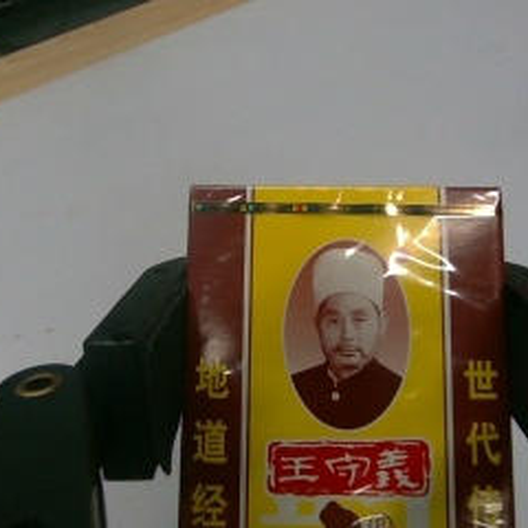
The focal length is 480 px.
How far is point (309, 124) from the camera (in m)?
0.292
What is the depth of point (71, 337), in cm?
21.4
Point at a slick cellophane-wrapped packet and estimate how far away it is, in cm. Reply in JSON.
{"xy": [346, 419], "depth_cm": 8.2}
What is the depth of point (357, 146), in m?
0.281
